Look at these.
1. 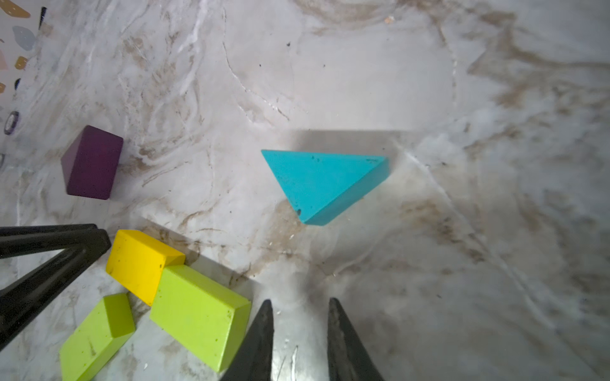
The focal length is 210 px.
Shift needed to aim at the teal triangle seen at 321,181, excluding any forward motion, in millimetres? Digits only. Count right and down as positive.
[+8, -52]
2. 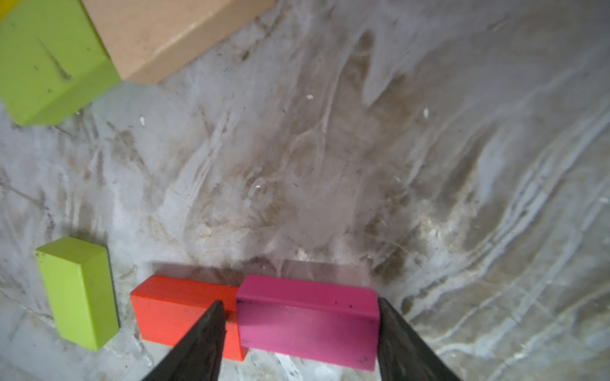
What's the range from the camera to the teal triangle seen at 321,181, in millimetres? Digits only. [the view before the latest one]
87
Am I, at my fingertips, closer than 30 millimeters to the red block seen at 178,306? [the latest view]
Nope.
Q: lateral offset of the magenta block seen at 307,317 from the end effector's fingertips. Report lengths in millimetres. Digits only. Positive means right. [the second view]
+2
